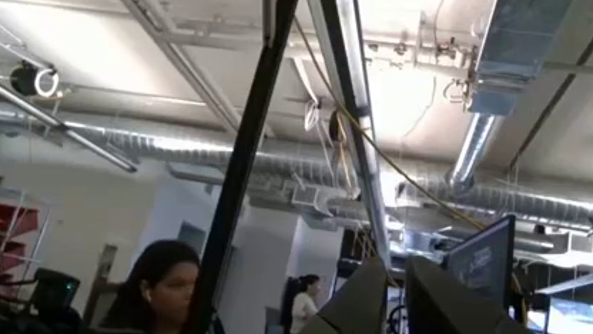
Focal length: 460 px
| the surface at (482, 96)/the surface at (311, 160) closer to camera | surface at (482, 96) |
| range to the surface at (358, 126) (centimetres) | 239 |
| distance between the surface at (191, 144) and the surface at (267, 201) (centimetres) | 146 |
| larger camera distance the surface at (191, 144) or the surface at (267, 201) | surface at (267, 201) |
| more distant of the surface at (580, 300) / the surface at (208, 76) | surface at (580, 300) |
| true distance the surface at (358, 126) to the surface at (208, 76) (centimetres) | 144 |
